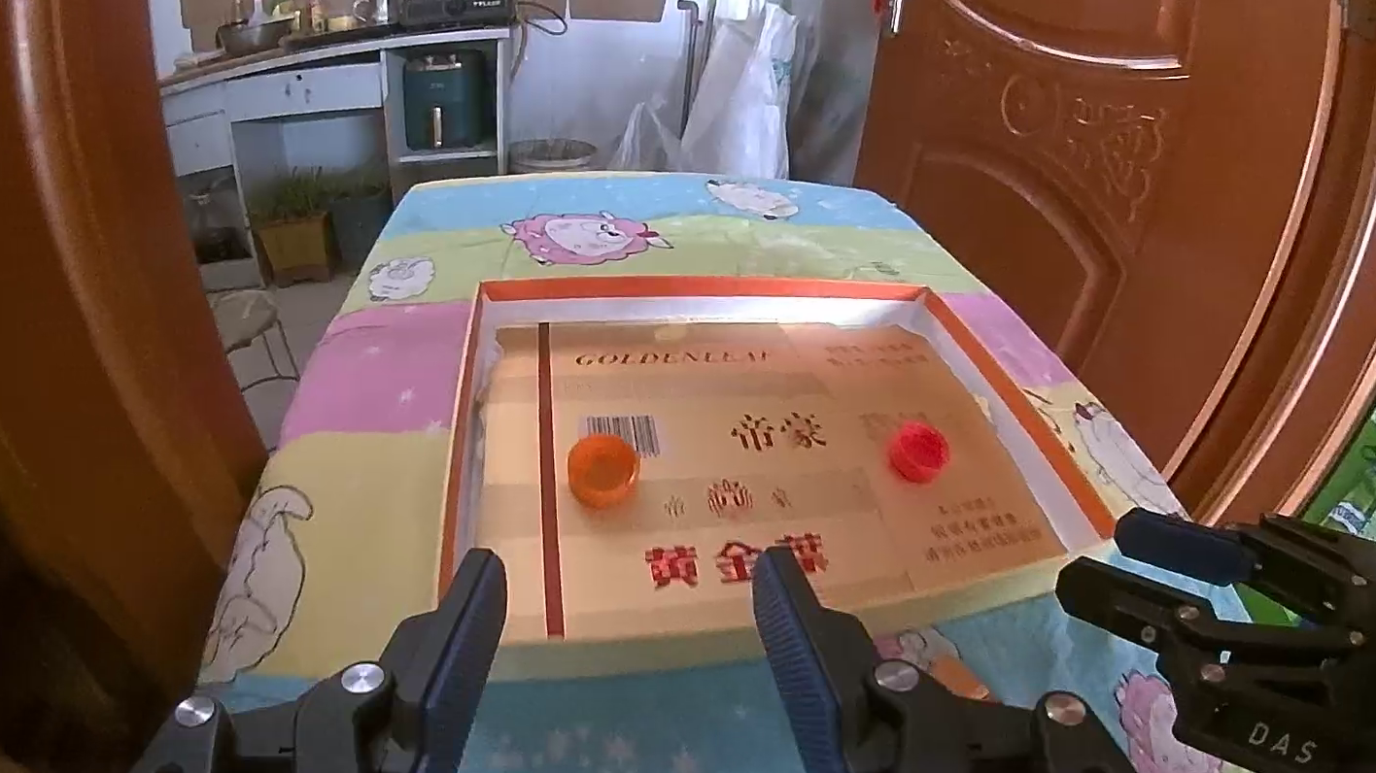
- To move the orange cap at (603, 466) onto the spot of the red cap at (917, 449) by the shortest path, which way does it go in the image, right or left?
- right
- Suppose the orange cap at (603, 466) stays put and the red cap at (917, 449) gets nudged away from it. Seen from the camera, does the red cap at (917, 449) slide left or right?
- right
